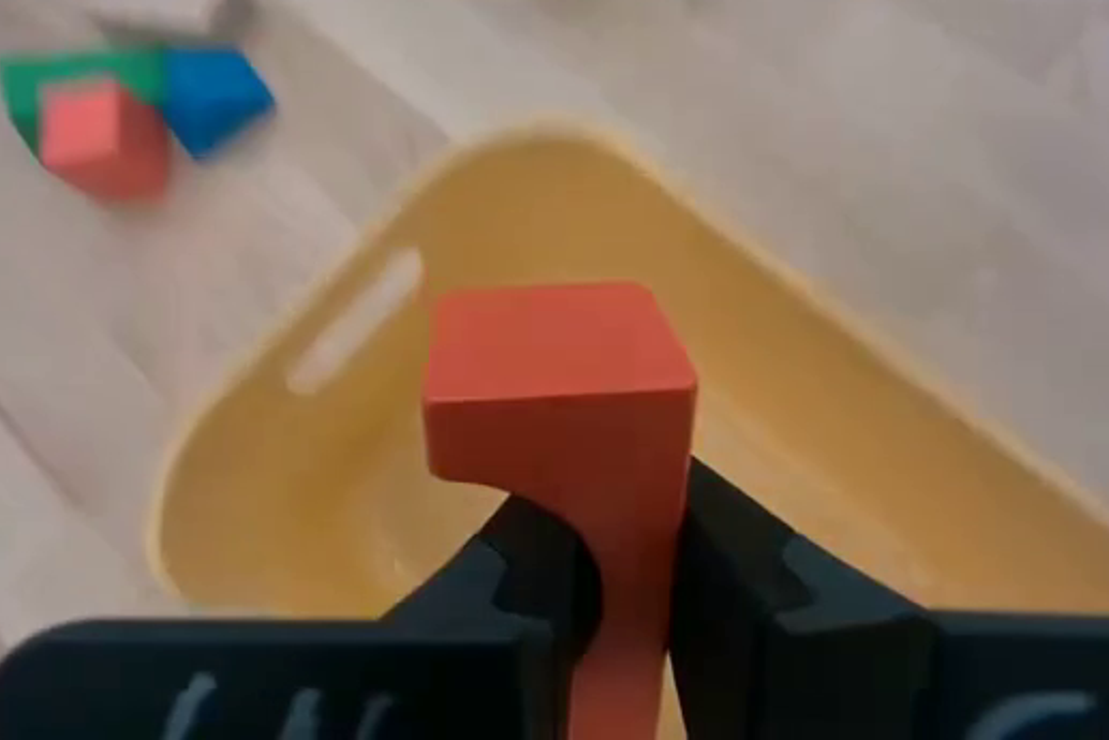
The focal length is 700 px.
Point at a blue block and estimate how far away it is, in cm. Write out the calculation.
Location: (219, 97)
Edges: (175, 47), (237, 133)
Size in pixels = √((237 - 175)² + (133 - 47)²) = 106 px
Actual size ≈ 3.9 cm
Depth = focal length × actual size / size in pixels = 700 × 3.9 / 106 = 25.8 cm
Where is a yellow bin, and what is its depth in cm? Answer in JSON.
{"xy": [305, 524], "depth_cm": 20.4}
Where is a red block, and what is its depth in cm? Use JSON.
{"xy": [563, 385], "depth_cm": 7.5}
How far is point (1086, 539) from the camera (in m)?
0.187
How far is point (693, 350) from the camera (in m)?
0.215
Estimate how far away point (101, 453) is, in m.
0.245
